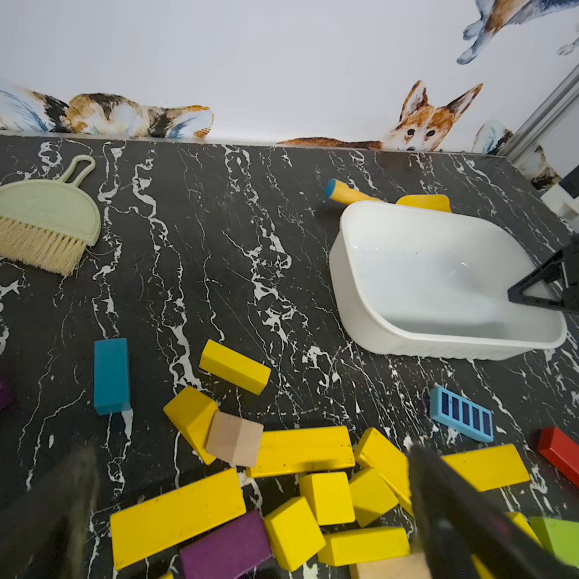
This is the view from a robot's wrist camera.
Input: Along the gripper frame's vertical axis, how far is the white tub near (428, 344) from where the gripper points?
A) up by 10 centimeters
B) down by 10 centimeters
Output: B)
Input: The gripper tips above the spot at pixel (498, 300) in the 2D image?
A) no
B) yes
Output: A)
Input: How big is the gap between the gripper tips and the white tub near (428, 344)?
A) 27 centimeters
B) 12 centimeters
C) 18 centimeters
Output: A)
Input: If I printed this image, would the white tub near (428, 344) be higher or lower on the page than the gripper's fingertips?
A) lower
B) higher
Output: B)
